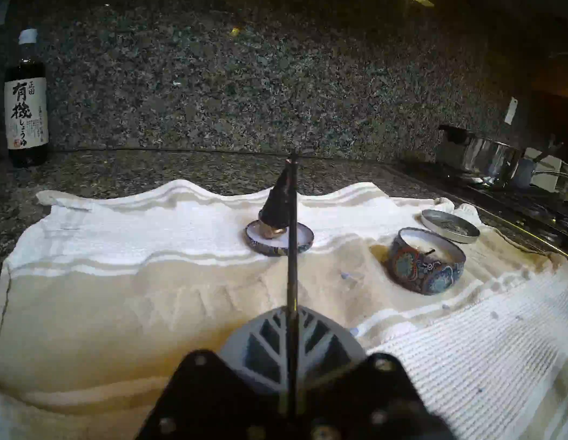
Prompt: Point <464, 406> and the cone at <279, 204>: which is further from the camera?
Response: The cone at <279, 204>

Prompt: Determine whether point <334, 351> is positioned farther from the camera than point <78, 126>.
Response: No

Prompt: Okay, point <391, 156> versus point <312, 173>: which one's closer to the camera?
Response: Point <312, 173>

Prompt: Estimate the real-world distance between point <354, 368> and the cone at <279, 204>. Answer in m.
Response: 0.149 m

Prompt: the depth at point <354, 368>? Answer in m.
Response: 0.072 m

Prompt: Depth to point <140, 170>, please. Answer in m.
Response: 0.374 m

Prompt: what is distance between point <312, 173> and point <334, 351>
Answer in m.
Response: 0.446 m

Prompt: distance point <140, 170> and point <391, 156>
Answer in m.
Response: 0.659 m

